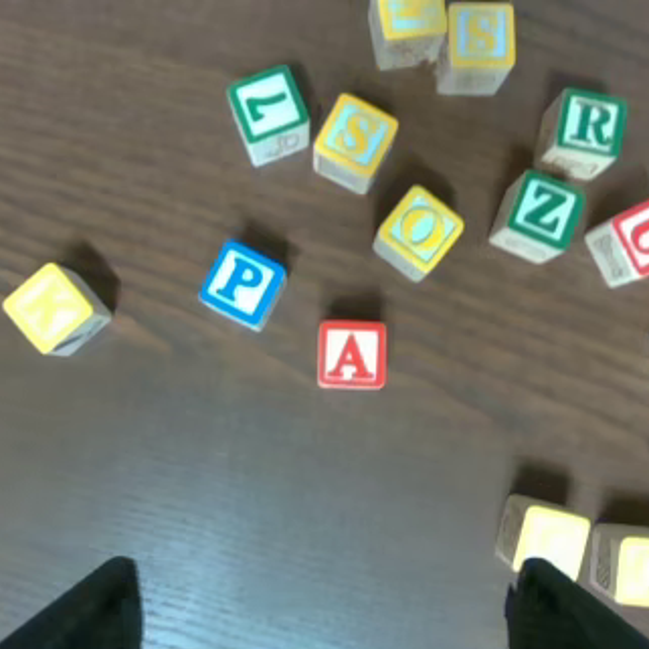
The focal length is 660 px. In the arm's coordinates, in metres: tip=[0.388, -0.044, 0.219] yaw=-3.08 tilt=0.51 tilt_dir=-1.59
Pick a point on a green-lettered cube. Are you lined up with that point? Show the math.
Green-lettered cube: pixel (538, 219)
Spot straight below the gripper: (298, 459)
Gap right in the image ≈ 0.107 m
Gap up in the image ≈ 0.111 m
Image right, in the arm's axes = (cos(yaw), sin(yaw)) = (cos(-3.08), sin(-3.08)) = (-0.998, -0.062)
Image up, in the arm's axes = (-sin(yaw), cos(yaw)) = (0.062, -0.998)
Move = gap right · image right + gap up · image up = 0.107 · (-0.998, -0.062) + 0.111 · (0.062, -0.998) = (-0.100, -0.117) m
Goal = tip + move = (0.388, -0.044) + (-0.100, -0.117) = (0.288, -0.161) m
Length of the move = √((-0.100)² + (-0.117)²) = 0.154 m
Lined up (within 0.02 m)? 0.154 ≥ 0.02, so no
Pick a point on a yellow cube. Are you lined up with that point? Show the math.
Yellow cube: pixel (57, 312)
Spot straight below the gripper: (298, 459)
Gap right in the image ≈ -0.108 m
Gap up in the image ≈ 0.067 m
Image right, in the arm's axes = (cos(yaw), sin(yaw)) = (cos(-3.08), sin(-3.08)) = (-0.998, -0.062)
Image up, in the arm's axes = (-sin(yaw), cos(yaw)) = (0.062, -0.998)
Move = gap right · image right + gap up · image up = -0.108 · (-0.998, -0.062) + 0.067 · (0.062, -0.998) = (0.112, -0.060) m
Goal = tip + move = (0.388, -0.044) + (0.112, -0.060) = (0.500, -0.104) m
Length of the move = √(0.112² + (-0.060)²) = 0.127 m
Lined up (within 0.02 m)? 0.127 ≥ 0.02, so no
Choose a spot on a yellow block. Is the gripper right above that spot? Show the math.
Yellow block: pixel (421, 231)
Spot straight below the gripper: (298, 459)
Gap right in the image ≈ 0.053 m
Gap up in the image ≈ 0.104 m
Image right, in the arm's axes = (cos(yaw), sin(yaw)) = (cos(-3.08), sin(-3.08)) = (-0.998, -0.062)
Image up, in the arm's axes = (-sin(yaw), cos(yaw)) = (0.062, -0.998)
Move = gap right · image right + gap up · image up = 0.053 · (-0.998, -0.062) + 0.104 · (0.062, -0.998) = (-0.046, -0.107) m
Goal = tip + move = (0.388, -0.044) + (-0.046, -0.107) = (0.342, -0.151) m
Length of the move = √((-0.046)² + (-0.107)²) = 0.116 m
Lined up (within 0.02 m)? 0.116 ≥ 0.02, so no
